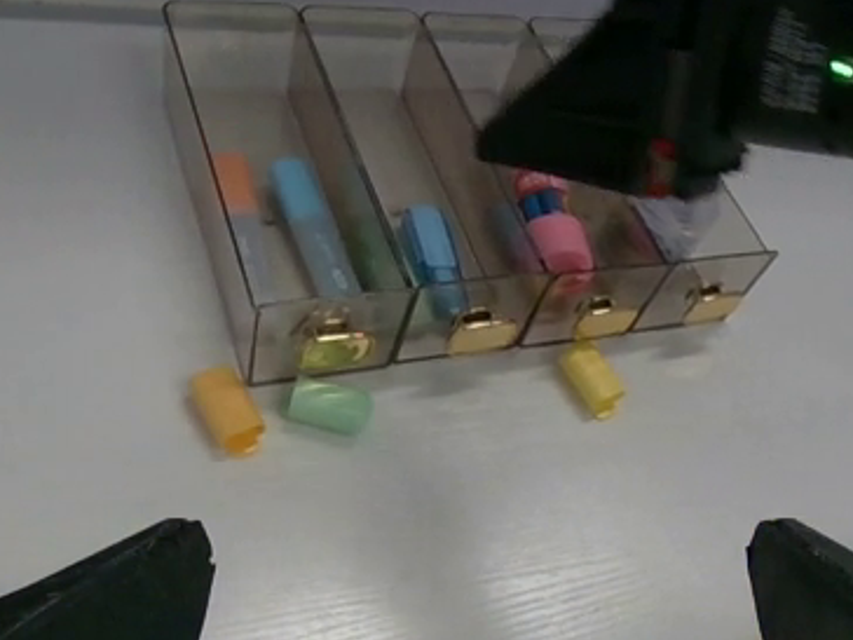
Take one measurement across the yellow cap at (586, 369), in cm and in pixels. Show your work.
Real size ≈ 4.4 cm
Endpoints: (571, 347), (615, 411)
Size in pixels = √((615 − 571)² + (411 − 347)²) = 78 px
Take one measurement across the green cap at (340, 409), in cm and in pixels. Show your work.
Real size ≈ 3.9 cm
Endpoints: (292, 397), (369, 416)
Size in pixels = √((369 − 292)² + (416 − 397)²) = 79 px
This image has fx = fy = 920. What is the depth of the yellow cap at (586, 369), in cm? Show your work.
Depth = focal length × real size / size in pixels = 920 × 4.4 / 78 = 51.9 cm
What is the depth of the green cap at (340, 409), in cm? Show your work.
Depth = focal length × real size / size in pixels = 920 × 3.9 / 79 = 45.4 cm
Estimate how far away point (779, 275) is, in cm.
64.4
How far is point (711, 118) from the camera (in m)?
0.30
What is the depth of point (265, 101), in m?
0.56
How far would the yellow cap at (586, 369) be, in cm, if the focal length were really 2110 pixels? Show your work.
Depth = focal length × real size / size in pixels = 2110 × 4.4 / 78 = 119.0 cm
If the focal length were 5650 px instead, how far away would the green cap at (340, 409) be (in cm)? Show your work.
Depth = focal length × real size / size in pixels = 5650 × 3.9 / 79 = 278.9 cm
